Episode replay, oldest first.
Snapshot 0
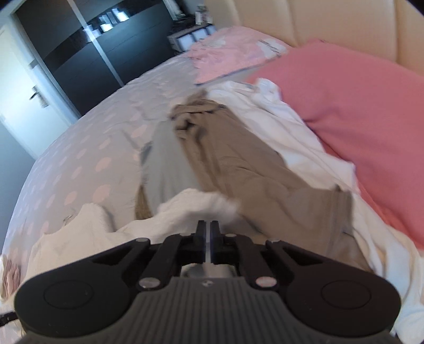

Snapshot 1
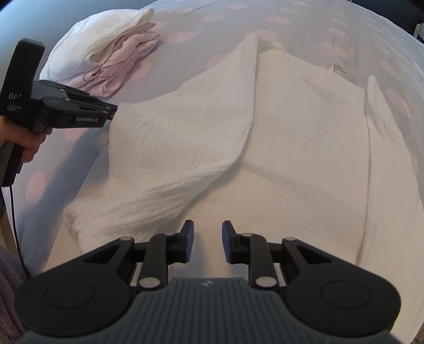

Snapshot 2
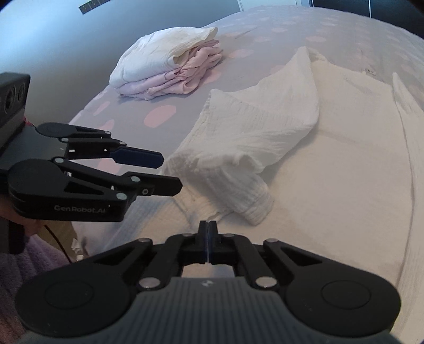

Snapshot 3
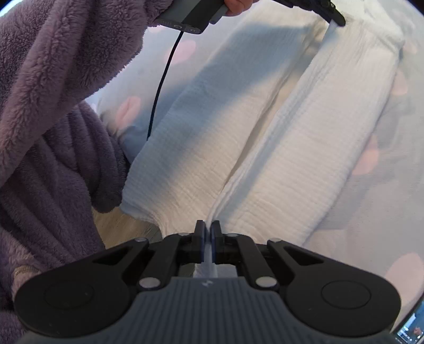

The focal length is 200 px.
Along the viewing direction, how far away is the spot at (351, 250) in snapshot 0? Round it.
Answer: Roughly 14 cm
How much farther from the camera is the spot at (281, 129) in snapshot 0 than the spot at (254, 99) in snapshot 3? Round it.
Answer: 13 cm
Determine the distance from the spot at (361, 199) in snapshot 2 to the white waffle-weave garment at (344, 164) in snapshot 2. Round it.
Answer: Roughly 5 cm
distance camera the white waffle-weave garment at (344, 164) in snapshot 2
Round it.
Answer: Roughly 21 cm
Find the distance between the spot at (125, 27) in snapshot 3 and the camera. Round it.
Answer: Roughly 11 cm
